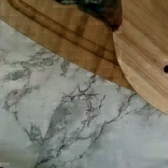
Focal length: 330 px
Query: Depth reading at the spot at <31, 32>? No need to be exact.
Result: 30 centimetres.
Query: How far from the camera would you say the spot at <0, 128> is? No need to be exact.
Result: 34 centimetres.
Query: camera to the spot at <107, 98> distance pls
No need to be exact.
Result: 31 centimetres.
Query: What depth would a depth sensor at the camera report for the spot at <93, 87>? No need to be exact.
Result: 31 centimetres.
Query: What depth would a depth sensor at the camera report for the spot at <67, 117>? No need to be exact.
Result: 32 centimetres.
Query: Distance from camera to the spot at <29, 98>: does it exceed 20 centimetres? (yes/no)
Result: Yes.
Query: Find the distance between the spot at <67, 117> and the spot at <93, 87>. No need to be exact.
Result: 4 centimetres.
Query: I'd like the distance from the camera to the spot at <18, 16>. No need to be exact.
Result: 30 centimetres.
